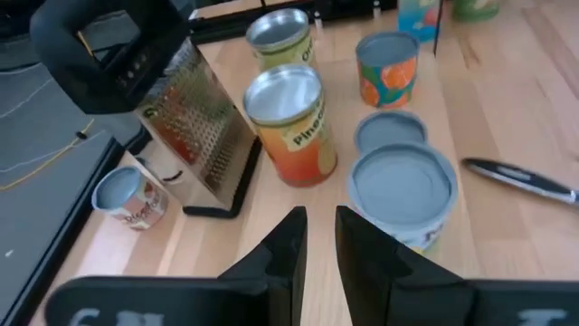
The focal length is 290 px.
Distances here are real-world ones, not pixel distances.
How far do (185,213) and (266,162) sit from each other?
12.7 cm

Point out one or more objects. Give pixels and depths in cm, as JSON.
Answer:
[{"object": "dark perforated grater box", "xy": [195, 122], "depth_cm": 29.4}, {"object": "wide grey-topped can", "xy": [403, 189], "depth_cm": 18.4}, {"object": "pineapple can", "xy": [289, 122], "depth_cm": 22.4}, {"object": "orange-labelled can", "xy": [387, 67], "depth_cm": 28.8}]

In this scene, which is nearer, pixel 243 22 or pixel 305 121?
pixel 305 121

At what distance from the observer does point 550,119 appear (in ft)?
1.059

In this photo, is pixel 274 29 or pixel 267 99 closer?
pixel 267 99

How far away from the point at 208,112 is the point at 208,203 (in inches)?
4.12

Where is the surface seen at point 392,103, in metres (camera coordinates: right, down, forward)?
(0.111, -0.069, 0.323)

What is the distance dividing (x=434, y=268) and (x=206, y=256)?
306mm

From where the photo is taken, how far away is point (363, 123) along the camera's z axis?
28.3 cm

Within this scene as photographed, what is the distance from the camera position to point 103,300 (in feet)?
0.118

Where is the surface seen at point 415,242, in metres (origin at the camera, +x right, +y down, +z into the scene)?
(0.074, 0.046, 0.175)

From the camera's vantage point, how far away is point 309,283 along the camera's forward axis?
0.241m

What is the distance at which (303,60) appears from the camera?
306 millimetres

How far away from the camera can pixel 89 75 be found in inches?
8.03

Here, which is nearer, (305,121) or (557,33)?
(305,121)

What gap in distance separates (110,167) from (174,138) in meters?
0.258

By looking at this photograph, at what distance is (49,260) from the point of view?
364 mm

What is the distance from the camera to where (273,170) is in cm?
32.1
